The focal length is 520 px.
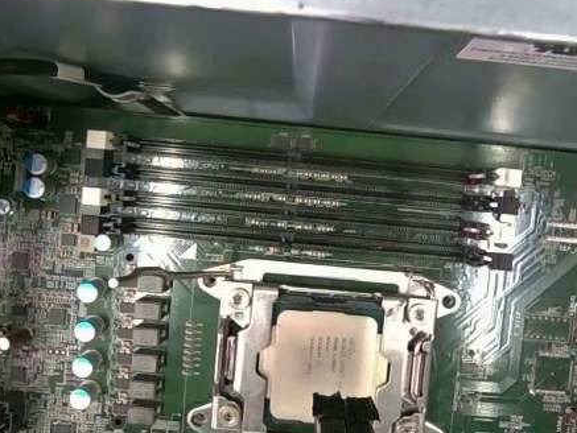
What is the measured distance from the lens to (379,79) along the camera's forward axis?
126 mm

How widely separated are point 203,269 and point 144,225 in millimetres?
29

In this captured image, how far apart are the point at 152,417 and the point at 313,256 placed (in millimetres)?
89

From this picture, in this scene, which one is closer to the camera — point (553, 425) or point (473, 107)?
point (473, 107)

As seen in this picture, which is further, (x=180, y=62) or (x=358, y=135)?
(x=358, y=135)

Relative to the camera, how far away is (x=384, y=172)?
203 millimetres

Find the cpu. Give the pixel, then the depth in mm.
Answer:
[325,351], 201 mm

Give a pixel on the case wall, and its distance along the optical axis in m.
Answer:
(353, 54), 0.108 m

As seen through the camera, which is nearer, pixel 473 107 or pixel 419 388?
pixel 473 107

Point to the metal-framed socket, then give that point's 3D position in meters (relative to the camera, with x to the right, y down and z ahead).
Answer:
[237, 361], at (-0.020, 0.056, 0.204)

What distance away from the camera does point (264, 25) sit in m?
0.100

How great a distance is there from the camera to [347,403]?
154mm

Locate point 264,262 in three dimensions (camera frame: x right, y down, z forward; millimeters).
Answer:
(-9, 18, 207)

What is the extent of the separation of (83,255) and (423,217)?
0.135 meters

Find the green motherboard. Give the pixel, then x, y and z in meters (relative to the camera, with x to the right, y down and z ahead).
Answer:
[551, 333], at (0.107, 0.048, 0.206)

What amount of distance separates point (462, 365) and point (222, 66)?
0.490 feet

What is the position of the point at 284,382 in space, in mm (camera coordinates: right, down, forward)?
(-1, 64, 202)

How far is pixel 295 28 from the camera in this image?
0.320 ft

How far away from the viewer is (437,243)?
0.204 metres

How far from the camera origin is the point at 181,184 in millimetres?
206

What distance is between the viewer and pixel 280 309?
20.3 cm
